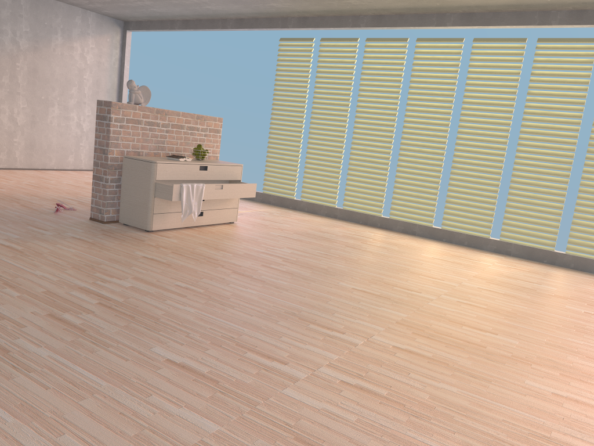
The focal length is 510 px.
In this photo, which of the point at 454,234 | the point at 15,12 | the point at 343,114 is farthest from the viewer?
the point at 15,12

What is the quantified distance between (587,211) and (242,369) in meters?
4.32

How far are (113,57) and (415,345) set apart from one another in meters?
7.63

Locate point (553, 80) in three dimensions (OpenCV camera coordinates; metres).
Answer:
(2.55, -1.42, 5.12)

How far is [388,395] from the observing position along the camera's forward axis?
2.02 meters

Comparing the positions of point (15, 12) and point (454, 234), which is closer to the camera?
point (454, 234)

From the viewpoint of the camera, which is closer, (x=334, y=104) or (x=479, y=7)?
(x=479, y=7)

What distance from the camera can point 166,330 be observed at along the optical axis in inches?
93.4

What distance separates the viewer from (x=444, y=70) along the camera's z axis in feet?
18.7

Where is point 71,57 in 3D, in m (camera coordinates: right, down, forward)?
(-3.43, -2.52, 7.81)

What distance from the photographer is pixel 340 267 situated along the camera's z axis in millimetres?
3998

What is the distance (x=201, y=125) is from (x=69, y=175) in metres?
3.33

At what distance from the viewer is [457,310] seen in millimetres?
3252

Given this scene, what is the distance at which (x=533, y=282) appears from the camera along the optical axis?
4.31m

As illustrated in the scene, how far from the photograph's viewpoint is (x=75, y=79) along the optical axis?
7938 millimetres

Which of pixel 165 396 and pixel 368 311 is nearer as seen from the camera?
pixel 165 396

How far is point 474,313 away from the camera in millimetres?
3222

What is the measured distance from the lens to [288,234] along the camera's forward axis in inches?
199

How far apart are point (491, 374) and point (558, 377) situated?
1.13ft

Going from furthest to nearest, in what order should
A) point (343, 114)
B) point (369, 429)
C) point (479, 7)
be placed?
point (343, 114) → point (479, 7) → point (369, 429)

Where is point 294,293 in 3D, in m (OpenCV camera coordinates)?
(-0.02, 0.44, 3.18)

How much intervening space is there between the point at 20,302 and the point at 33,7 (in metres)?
6.28

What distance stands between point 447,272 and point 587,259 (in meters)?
1.76
